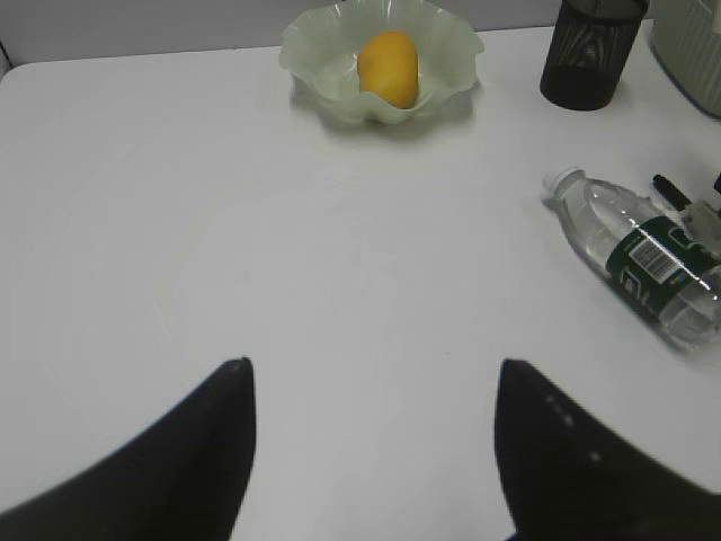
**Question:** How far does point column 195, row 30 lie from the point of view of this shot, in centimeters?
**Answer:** 65.0 centimeters or so.

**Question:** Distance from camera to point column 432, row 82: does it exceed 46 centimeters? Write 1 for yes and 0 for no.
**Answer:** 1

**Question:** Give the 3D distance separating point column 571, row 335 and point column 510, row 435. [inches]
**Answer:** roughly 12.7 inches

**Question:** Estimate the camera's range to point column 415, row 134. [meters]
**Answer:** It's about 0.563 meters away.

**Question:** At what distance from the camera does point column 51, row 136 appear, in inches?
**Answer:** 21.8 inches.

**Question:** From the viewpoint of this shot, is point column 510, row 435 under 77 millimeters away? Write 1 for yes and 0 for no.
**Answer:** 0

